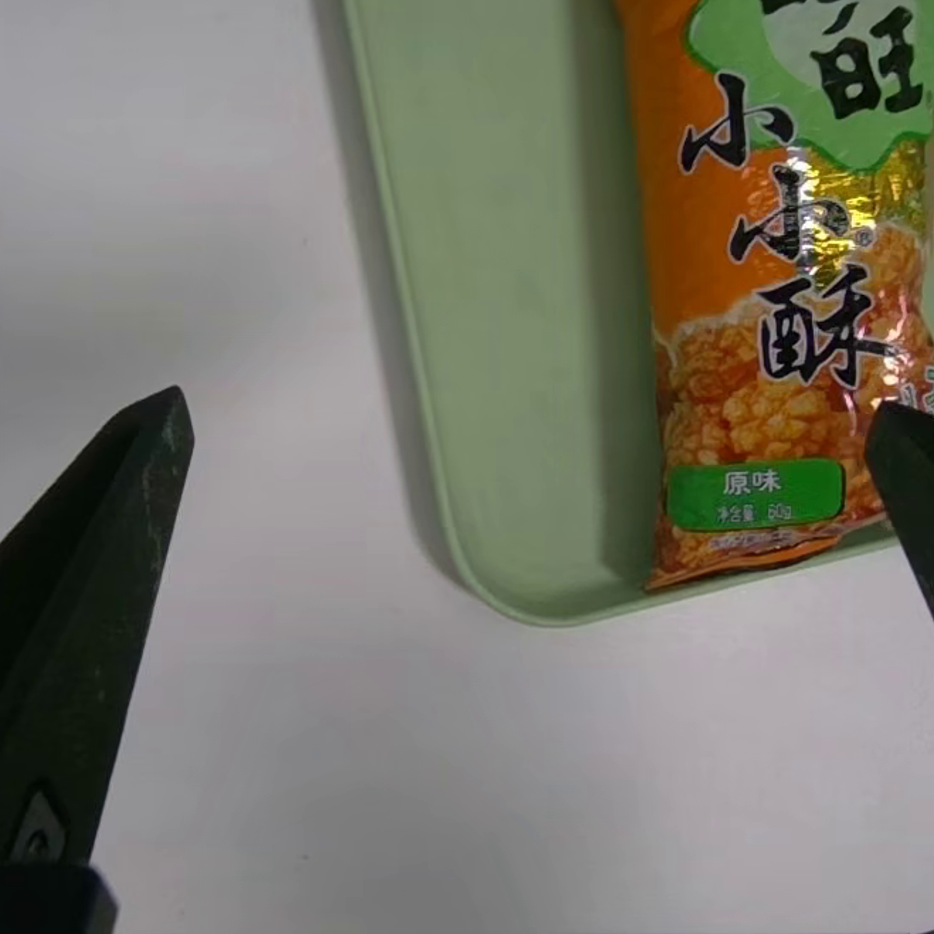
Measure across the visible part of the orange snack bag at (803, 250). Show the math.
Real size ≈ 6.8 cm
Edge pixels: (648, 261), (927, 243)
Size in pixels = √((927 - 648)² + (261 - 243)²) = 280 px
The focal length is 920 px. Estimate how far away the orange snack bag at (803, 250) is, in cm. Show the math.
Depth = focal length · real size / size in pixels = 920 · 6.8 / 280 = 22.3 cm
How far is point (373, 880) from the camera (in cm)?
26.8
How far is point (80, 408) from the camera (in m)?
0.242
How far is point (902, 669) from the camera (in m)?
0.296
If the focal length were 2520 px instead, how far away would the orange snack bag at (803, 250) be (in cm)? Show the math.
Depth = focal length · real size / size in pixels = 2520 · 6.8 / 280 = 61.2 cm
